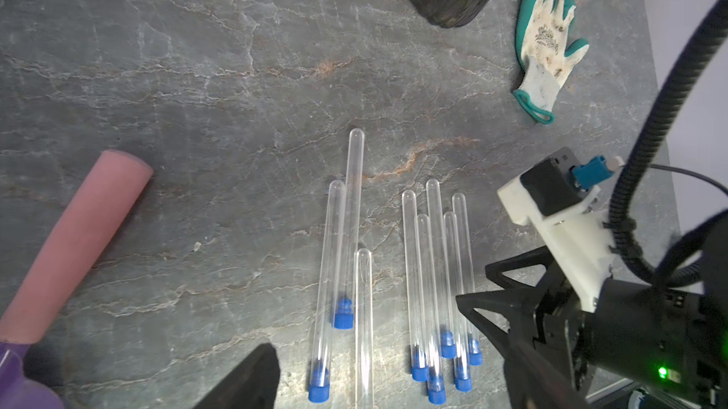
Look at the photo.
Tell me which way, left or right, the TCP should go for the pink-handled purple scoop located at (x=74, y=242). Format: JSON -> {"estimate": "left"}
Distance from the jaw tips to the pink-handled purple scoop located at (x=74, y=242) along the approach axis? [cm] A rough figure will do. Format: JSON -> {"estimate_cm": 6}
